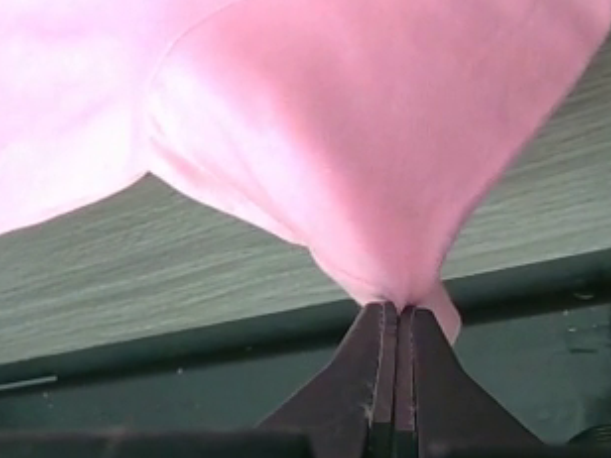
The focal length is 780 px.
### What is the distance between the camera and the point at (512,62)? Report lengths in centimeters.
23.9cm

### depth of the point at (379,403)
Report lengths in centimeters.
9.6cm

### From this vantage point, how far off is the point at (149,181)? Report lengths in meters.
0.360m

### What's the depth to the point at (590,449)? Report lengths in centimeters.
3.4cm

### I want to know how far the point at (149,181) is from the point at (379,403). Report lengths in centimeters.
27.9cm

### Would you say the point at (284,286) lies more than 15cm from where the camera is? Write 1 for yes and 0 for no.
1

